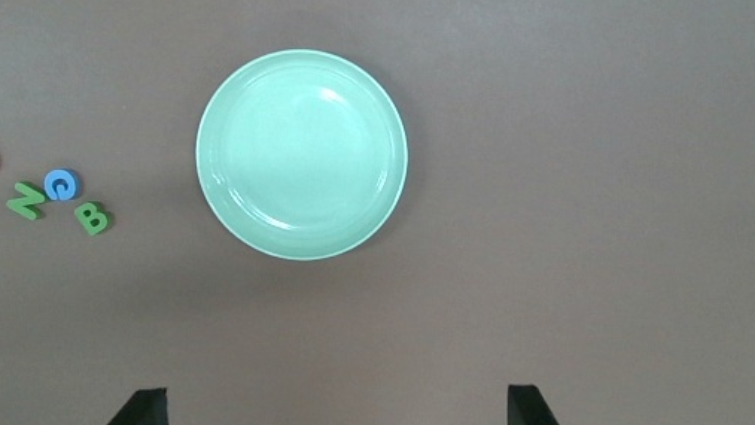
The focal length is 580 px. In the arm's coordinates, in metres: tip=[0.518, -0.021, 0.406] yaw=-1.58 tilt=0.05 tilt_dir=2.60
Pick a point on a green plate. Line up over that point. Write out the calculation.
Green plate: pixel (300, 157)
Spot straight below the gripper: (371, 182)
Offset right in the picture ≈ -0.068 m
Offset up in the picture ≈ 0.025 m
Picture right, in the arm's axes = (cos(yaw), sin(yaw)) = (cos(-1.58), sin(-1.58)) = (-0.009, -1.000)
Picture up, in the arm's axes = (-sin(yaw), cos(yaw)) = (1.000, -0.009)
Move = offset right × picture right + offset up × picture up = -0.068 × (-0.009, -1.000) + 0.025 × (1.000, -0.009) = (0.026, 0.068) m
Goal = tip + move = (0.518, -0.021) + (0.026, 0.068) = (0.544, 0.047) m
Length of the move = √(0.026² + 0.068²) = 0.073 m
Already lined up (within 0.02 m)? 0.073 ≥ 0.02, so no
